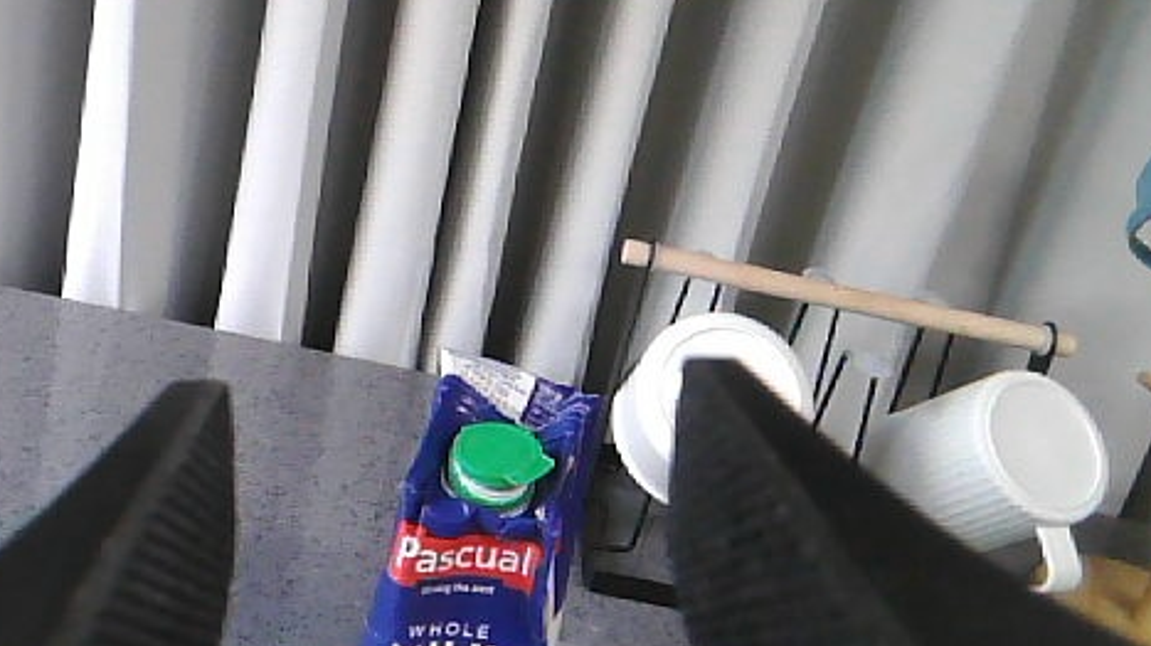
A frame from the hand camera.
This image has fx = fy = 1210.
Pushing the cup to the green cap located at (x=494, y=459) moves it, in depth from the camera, closer
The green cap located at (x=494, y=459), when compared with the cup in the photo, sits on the left.
